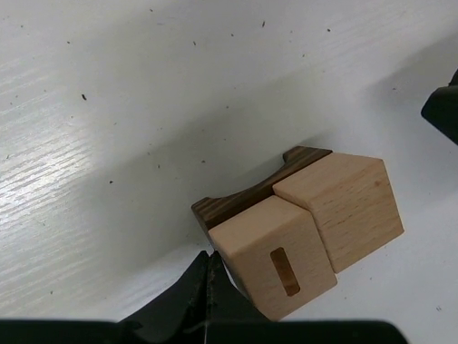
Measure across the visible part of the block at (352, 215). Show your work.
Actual size ≈ 3.8 cm
Edges: (319, 161), (373, 250)
Apparent size = √((373 - 319)² + (250 - 161)²) = 104 px
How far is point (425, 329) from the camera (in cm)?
22.3
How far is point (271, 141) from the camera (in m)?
0.17
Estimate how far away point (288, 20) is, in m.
0.15
